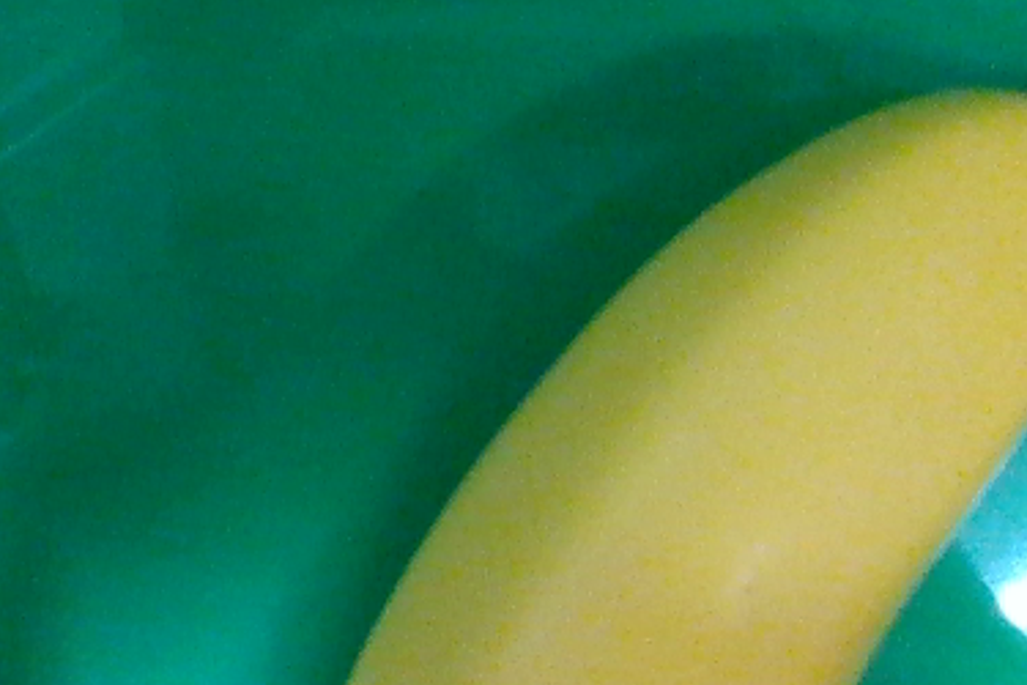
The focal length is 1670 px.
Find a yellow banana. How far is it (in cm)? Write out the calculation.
Pixel: (620, 645)
Endpoints: (569, 348), (896, 606)
Size in pixels = sqrt((896 - 569)**2 + (606 - 348)**2) = 417 px
Real size ~ 3.1 cm
Distance from the camera = focal length * real size / size in pixels = 1670 * 3.1 / 417 = 12.4 cm
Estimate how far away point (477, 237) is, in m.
0.15
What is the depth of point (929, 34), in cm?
15.1
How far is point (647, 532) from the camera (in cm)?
12.2
